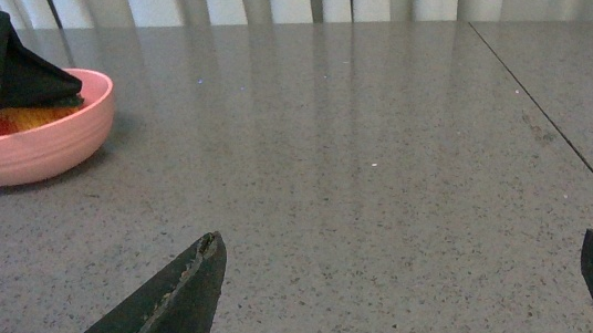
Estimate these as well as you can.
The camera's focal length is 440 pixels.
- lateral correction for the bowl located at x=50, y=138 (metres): left by 0.21
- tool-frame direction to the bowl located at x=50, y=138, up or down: down
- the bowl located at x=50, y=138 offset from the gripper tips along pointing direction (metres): 0.18
